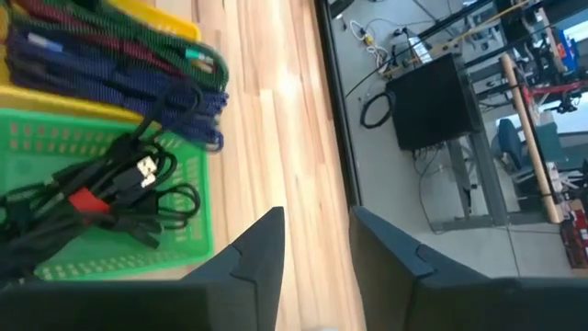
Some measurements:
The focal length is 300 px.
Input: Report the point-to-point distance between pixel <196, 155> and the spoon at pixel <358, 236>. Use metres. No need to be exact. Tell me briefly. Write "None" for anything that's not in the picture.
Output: None
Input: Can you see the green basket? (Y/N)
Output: Y.
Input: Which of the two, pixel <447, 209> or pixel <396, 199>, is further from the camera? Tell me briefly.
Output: That would be pixel <447, 209>.
